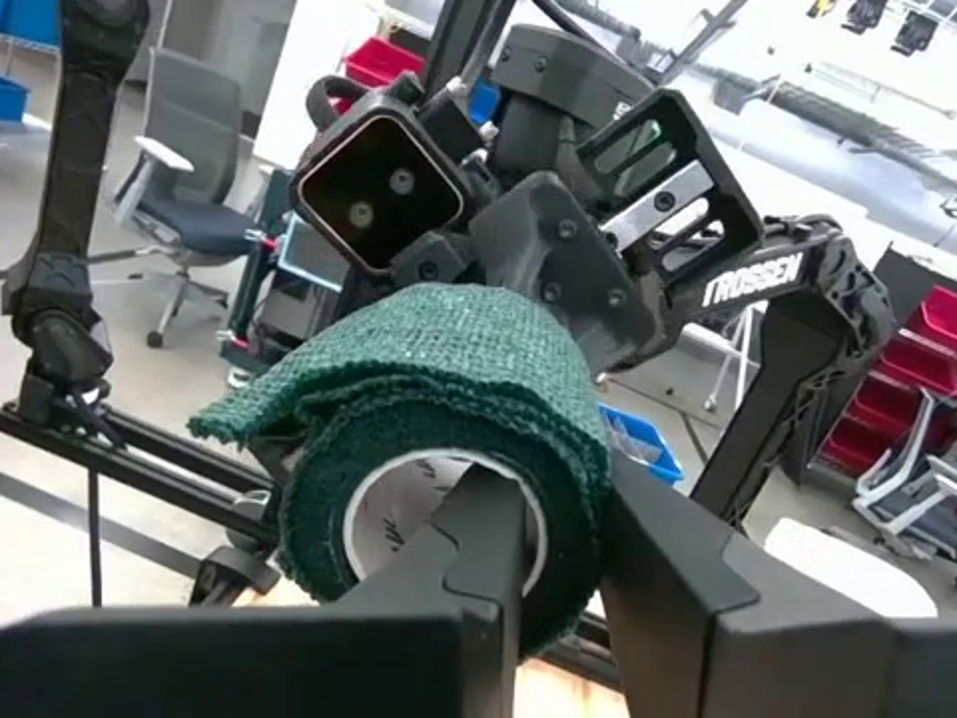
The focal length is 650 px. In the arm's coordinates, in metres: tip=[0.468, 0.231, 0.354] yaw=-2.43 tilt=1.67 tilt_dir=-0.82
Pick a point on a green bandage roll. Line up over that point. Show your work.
Green bandage roll: at (437, 427)
Where the gripper would land: (559, 472)
Error right in the image ≈ -0.023 m
Error up in the image ≈ -0.016 m (measured parallel to the ground, though from here the point appears above the landing spot)
Image right, in the arm's axes = (cos(yaw), sin(yaw)) = (cos(-2.43), sin(-2.43)) = (-0.757, -0.653)
Image up, in the arm's axes = (-sin(yaw), cos(yaw)) = (0.653, -0.757)
Move = error right * image right + error up * image up = -0.023 * (-0.757, -0.653) + (-0.016) * (0.653, -0.757) = (0.007, 0.027) m
Target = tip + move = (0.468, 0.231) + (0.007, 0.027) = (0.475, 0.258) m
Length of the move = sqrt(0.007^2 + 0.027^2) = 0.028 m
Already lined up (within 0.02 m)? 0.028 >= 0.02, so no
